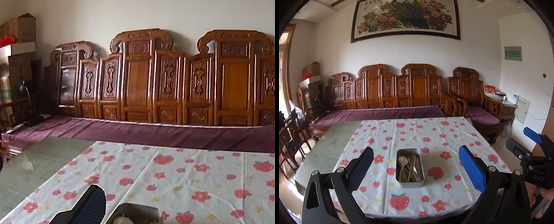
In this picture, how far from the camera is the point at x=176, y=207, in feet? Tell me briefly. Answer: Looks like 2 feet.
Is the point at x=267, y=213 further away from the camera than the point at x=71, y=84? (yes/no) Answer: no
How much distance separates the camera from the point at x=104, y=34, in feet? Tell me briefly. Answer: Looks like 6 feet.
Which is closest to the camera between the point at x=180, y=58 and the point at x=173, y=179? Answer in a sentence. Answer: The point at x=173, y=179 is closest.
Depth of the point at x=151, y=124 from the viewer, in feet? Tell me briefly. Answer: Somewhere near 5 feet.
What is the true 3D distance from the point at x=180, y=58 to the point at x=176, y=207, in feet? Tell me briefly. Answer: Close to 4 feet.
